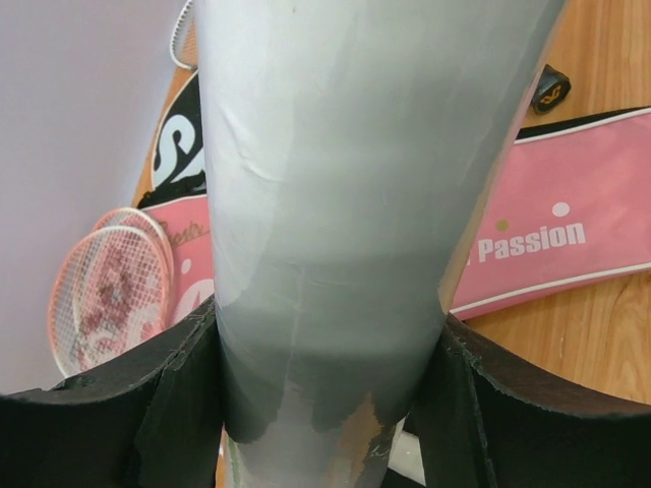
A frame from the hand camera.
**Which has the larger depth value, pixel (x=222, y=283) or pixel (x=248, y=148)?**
pixel (x=222, y=283)

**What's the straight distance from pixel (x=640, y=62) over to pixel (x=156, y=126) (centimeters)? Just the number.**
63.7

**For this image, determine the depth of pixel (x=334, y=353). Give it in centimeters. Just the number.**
8.7

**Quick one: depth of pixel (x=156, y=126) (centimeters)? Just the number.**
70.5

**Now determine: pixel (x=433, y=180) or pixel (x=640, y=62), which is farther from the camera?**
pixel (x=640, y=62)

